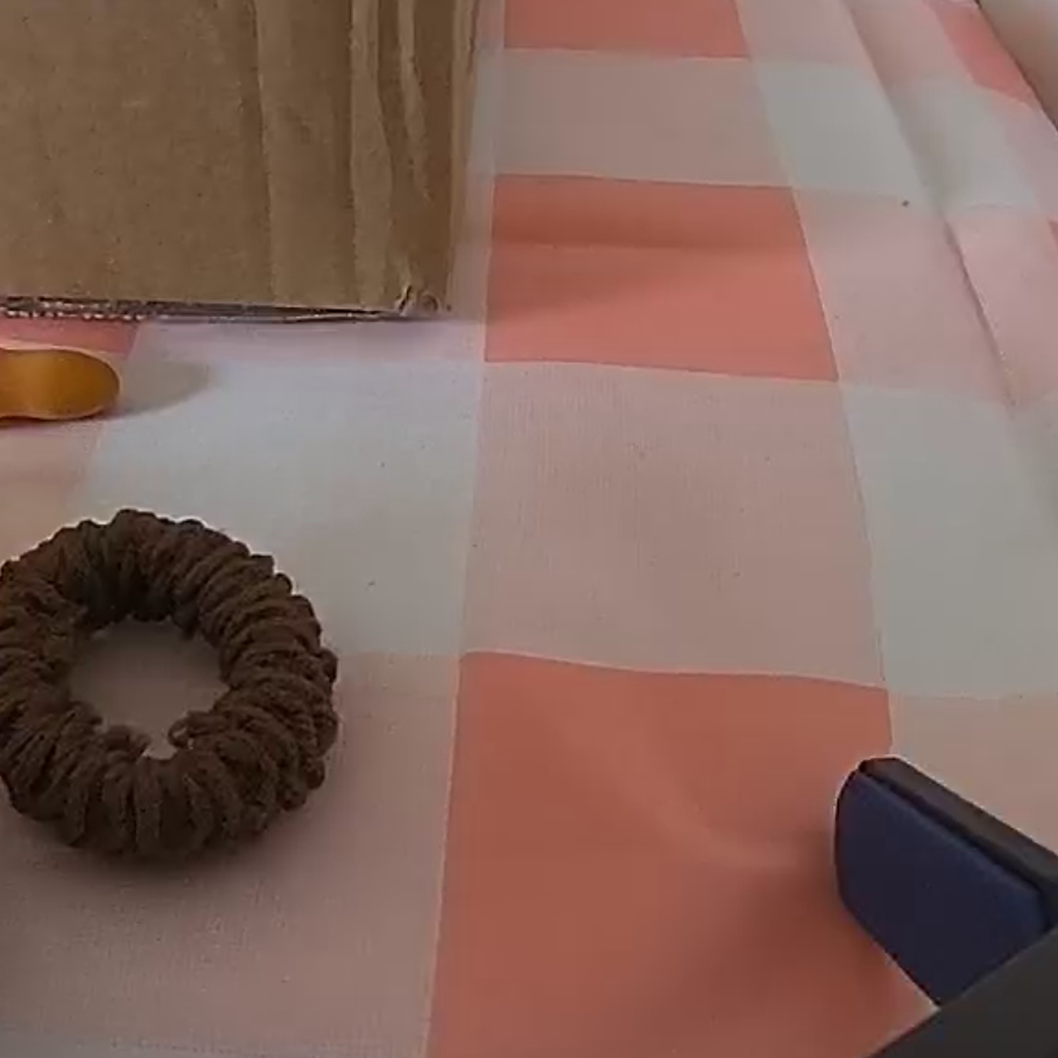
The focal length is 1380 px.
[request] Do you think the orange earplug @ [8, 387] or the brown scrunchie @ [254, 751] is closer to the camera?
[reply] the brown scrunchie
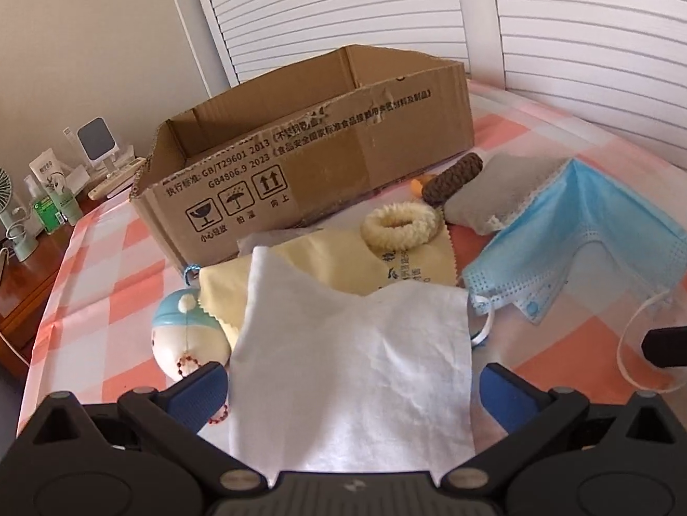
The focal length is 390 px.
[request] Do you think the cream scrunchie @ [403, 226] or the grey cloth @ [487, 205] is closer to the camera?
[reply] the grey cloth
